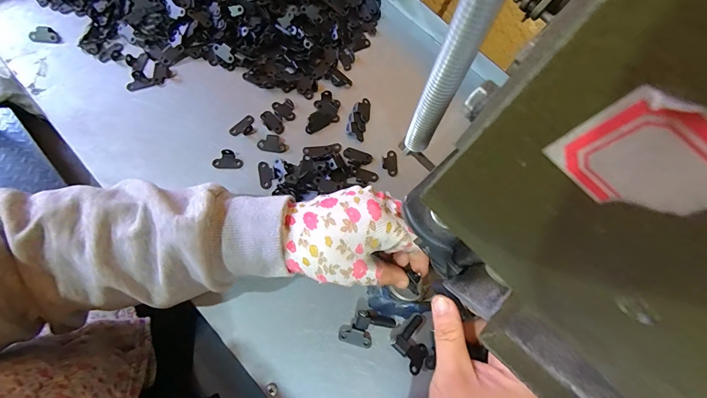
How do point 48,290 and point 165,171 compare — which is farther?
point 165,171

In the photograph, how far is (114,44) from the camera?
1.233 feet

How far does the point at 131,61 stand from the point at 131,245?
24.4cm

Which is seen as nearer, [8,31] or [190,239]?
[190,239]

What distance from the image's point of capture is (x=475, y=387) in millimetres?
218

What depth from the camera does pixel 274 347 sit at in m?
0.29

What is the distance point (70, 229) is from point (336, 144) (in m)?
0.23

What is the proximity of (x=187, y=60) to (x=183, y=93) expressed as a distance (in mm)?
41

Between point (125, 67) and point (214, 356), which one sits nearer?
point (125, 67)

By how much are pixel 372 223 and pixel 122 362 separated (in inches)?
9.93

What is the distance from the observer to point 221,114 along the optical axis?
35.6cm

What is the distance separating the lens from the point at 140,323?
336mm

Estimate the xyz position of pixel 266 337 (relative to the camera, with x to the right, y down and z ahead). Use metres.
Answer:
(-0.076, 0.122, 0.297)

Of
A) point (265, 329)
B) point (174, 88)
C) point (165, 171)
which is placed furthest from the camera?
point (174, 88)

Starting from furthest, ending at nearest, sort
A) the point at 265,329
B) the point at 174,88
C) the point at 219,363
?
the point at 219,363
the point at 174,88
the point at 265,329

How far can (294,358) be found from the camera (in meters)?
0.29

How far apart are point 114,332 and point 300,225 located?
231 mm

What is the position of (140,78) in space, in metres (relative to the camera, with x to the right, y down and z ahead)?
(-0.231, -0.130, 0.365)

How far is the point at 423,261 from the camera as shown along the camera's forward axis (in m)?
0.28

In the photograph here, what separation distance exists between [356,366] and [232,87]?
1.023ft

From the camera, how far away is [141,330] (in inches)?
13.07

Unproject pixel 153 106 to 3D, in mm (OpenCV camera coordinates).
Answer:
(-213, -98, 358)

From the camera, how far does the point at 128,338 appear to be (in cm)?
32.2
